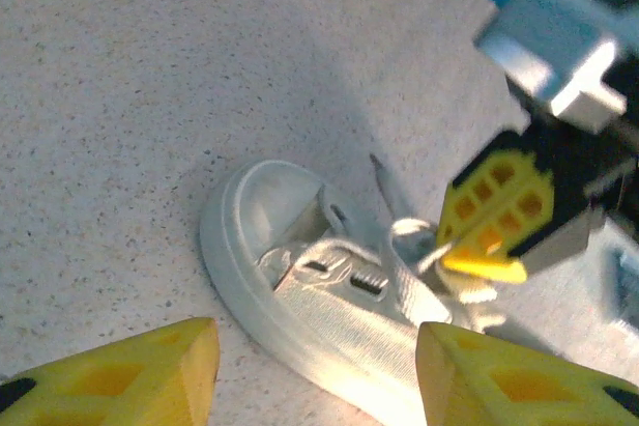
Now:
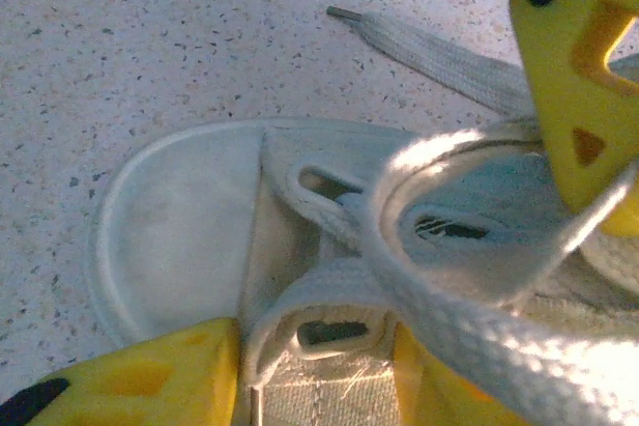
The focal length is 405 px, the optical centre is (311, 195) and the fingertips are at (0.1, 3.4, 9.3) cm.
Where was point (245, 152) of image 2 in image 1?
[313, 186]
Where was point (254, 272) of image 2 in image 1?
[297, 226]
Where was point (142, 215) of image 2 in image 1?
[266, 179]
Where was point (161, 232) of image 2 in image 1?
[271, 189]
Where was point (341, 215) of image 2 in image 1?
[340, 227]
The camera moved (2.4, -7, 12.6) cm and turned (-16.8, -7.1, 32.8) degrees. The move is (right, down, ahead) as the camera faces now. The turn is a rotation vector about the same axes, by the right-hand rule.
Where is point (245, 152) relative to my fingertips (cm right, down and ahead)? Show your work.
Same point in image 1: (313, 186)
Lens distortion: small
With the camera's turn undone = (313, 186) rotated by (16.8, 7.1, -32.8) degrees = (322, 55)
Parallax in y = 55 - 152 = -97 px
Pixels from centre = 55 - 195 = -140 px
Depth = (focal length * move down - pixels from centre * move ahead) / parallax = (405 * (-7) - (-140) * 12.6) / (-97) = (-2835 - (-1764)) / (-97) = -1071 / (-97) = 11.0 cm
Right of the camera = (x - centre x) * depth / focal length = (245 - 311) * 11.0 / 405 = -1.8 cm
Down from the camera = (y - centre y) * depth / focal length = (152 - 195) * 11.0 / 405 = -1.2 cm
Offset = (right, down, depth) - fingertips = (-1.8, -1.2, 11.0) - (0.1, 3.4, 9.3) = (-1.9, -4.6, 1.7) cm
Would the fingertips close on that exact spot? no
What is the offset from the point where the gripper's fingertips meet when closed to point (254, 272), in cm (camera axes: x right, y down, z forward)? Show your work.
Same point in image 1: (297, 226)
Lens distortion: small
With the camera's turn undone = (297, 226) rotated by (16.8, 7.1, -32.8) degrees = (331, 100)
Parallax in y = 100 - 272 = -172 px
Pixels from centre = 100 - 195 = -95 px
Depth = (focal length * move down - pixels from centre * move ahead) / parallax = (405 * (-7) - (-95) * 12.6) / (-172) = (-2835 - (-1197)) / (-172) = -1638 / (-172) = 9.5 cm
Right of the camera = (x - centre x) * depth / focal length = (254 - 311) * 9.5 / 405 = -1.3 cm
Down from the camera = (y - centre y) * depth / focal length = (272 - 195) * 9.5 / 405 = 1.8 cm
Offset = (right, down, depth) - fingertips = (-1.3, 1.8, 9.5) - (0.1, 3.4, 9.3) = (-1.4, -1.6, 0.2) cm
Would the fingertips close on that exact spot? maybe
